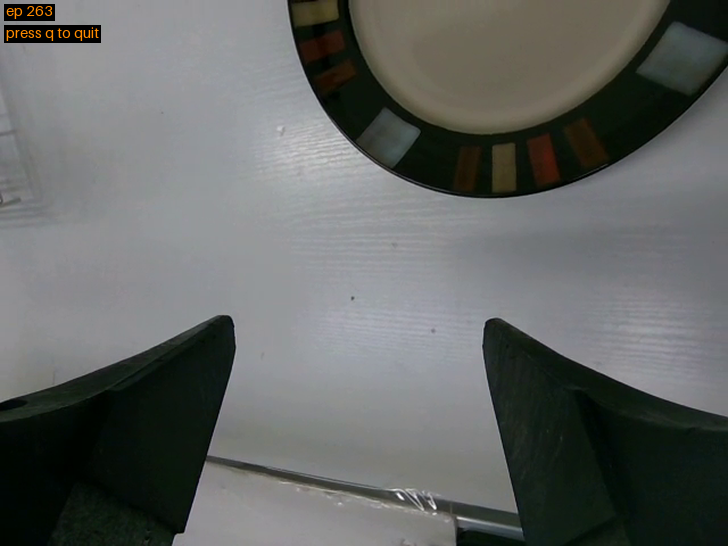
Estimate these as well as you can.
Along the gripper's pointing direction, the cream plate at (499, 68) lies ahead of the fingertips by 148 millimeters.
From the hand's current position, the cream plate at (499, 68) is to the right.
